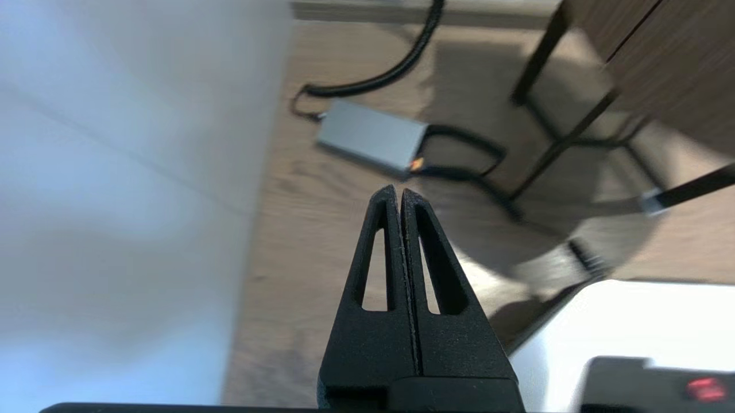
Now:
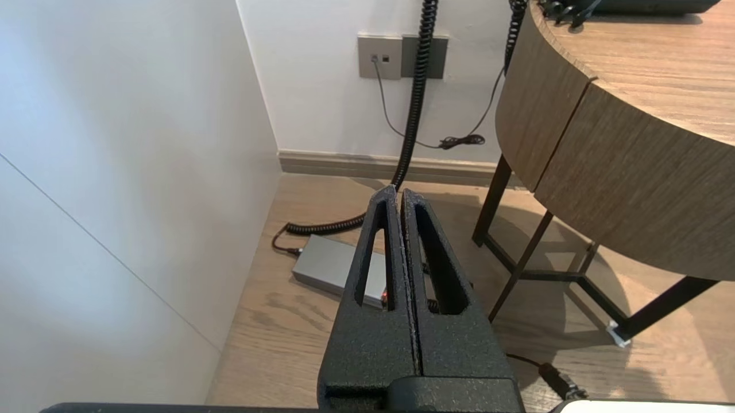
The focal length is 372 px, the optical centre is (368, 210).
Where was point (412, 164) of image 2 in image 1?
[448, 5]
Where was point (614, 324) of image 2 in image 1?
[652, 193]
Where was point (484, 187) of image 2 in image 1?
[534, 32]
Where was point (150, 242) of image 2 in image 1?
[159, 126]
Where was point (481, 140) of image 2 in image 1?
out of view
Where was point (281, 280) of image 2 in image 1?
[304, 147]
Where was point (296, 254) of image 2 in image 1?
[318, 120]
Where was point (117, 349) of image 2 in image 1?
[153, 234]
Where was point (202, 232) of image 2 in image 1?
[214, 106]
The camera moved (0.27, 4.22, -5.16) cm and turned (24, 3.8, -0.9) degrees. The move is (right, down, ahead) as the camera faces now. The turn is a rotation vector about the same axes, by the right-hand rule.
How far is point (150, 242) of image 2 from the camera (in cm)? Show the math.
Same point in image 1: (159, 126)
Lens distortion: small
With the camera's turn undone = (159, 126) rotated by (-24, -3.8, 0.9) degrees = (127, 280)
Shift in y = 280 − 242 = 38 px
Pixels from centre = 280 − 210 = 70 px
Depth = (focal length × move down − pixels from centre × move ahead) ÷ shift = (372 × 4.22 − 70 × (-5.16)) ÷ 38 = (1569.84 − (-361.2)) ÷ 38 = 1931.04 ÷ 38 = 50.8 cm
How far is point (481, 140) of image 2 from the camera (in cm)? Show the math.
Same point in image 1: out of view, so can't triangulate
Depth by eye ≈ 88.4 cm
